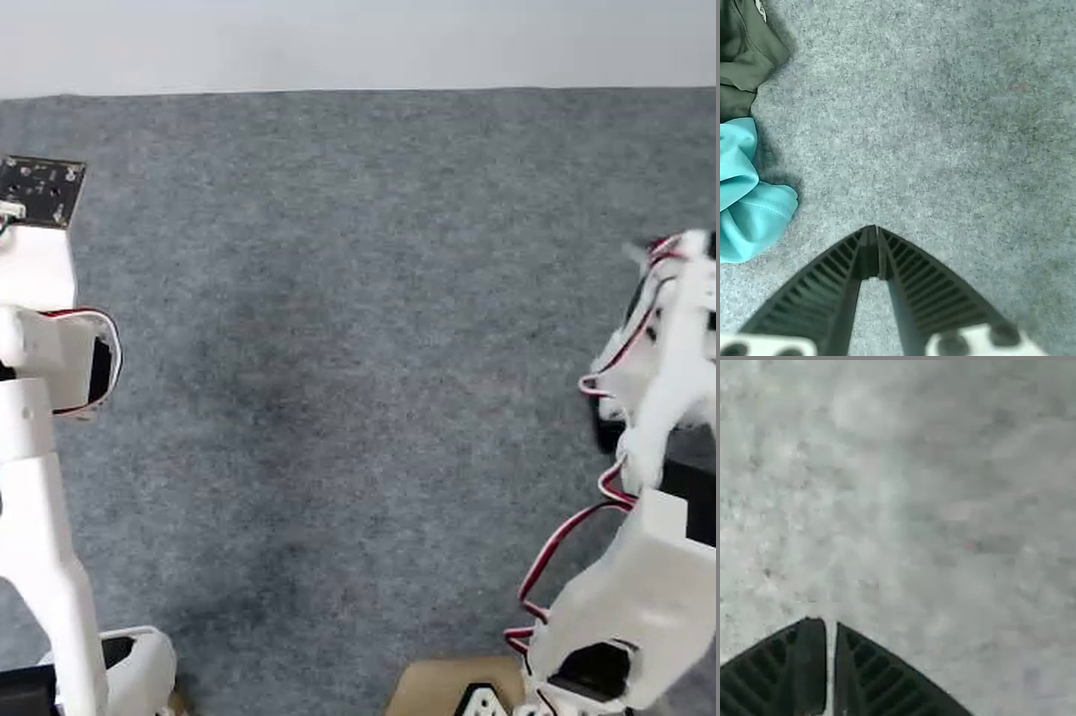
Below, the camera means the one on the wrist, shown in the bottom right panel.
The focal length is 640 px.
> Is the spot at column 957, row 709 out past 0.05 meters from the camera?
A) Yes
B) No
A) Yes
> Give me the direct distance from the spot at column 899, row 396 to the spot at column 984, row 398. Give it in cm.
1.8 centimeters
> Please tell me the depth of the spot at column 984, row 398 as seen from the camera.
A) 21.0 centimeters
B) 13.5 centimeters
B) 13.5 centimeters
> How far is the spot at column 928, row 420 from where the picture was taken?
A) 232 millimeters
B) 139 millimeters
B) 139 millimeters
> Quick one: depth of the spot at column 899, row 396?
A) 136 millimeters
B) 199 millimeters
A) 136 millimeters
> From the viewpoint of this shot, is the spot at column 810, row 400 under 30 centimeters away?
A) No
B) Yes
B) Yes
